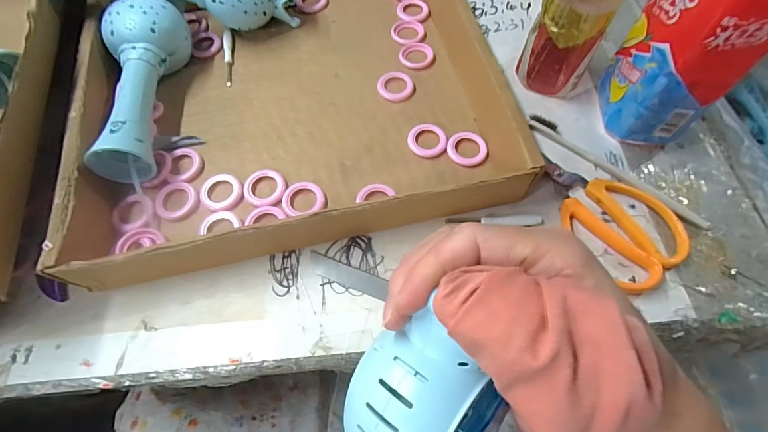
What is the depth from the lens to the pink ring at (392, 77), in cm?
40.1
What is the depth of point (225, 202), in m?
0.35
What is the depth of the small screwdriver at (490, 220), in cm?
34.4
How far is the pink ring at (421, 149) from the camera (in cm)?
37.2
